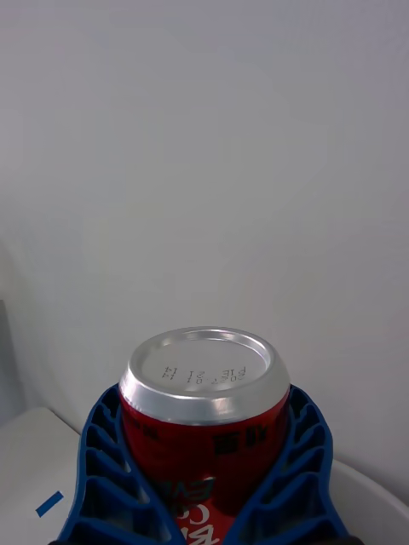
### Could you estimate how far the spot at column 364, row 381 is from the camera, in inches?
7.3 inches

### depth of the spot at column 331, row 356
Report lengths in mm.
193 millimetres

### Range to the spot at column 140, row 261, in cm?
27.9 centimetres

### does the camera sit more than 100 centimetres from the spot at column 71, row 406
No

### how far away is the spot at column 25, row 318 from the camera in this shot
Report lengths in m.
0.560 metres

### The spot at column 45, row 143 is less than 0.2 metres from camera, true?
No

